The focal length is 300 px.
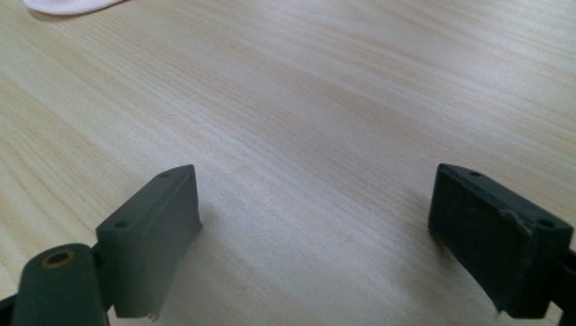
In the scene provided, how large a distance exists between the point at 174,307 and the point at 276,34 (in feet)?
0.423

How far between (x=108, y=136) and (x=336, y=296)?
108 millimetres

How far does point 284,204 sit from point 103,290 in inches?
2.36

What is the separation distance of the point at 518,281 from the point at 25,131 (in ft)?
0.568

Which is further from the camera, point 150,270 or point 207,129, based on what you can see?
point 207,129

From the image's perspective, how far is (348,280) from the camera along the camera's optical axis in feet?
0.309

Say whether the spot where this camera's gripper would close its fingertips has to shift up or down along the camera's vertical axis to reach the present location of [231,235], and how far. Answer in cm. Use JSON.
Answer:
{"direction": "down", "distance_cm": 1.9}

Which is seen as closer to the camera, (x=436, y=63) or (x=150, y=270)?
(x=150, y=270)

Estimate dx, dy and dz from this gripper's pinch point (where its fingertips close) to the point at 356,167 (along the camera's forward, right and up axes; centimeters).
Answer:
(0.2, 1.8, 0.5)

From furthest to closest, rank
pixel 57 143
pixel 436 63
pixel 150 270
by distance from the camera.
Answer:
pixel 436 63 → pixel 57 143 → pixel 150 270

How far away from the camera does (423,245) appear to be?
0.327 feet

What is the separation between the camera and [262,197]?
108mm

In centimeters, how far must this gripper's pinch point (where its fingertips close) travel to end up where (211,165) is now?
3.9

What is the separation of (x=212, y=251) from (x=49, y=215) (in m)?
0.062

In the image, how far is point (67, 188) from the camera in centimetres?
11.0

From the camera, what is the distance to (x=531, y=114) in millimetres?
126

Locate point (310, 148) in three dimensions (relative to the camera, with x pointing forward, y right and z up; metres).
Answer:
(0.118, 0.009, 0.006)

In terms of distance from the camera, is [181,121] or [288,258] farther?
[181,121]

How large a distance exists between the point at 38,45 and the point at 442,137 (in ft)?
0.646

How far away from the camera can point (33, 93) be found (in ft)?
0.435

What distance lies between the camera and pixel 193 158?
0.116 meters

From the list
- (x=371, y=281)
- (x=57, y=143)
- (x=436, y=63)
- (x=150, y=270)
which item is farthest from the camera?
(x=436, y=63)

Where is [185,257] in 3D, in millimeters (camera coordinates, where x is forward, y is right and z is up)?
(98, -34, -32)

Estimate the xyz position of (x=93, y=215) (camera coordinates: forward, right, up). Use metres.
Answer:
(0.105, -0.070, -0.019)

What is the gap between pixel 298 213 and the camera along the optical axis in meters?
0.105

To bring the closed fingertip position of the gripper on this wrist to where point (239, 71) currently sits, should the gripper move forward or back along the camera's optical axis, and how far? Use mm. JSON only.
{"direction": "forward", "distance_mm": 26}

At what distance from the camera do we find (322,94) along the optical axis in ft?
0.432
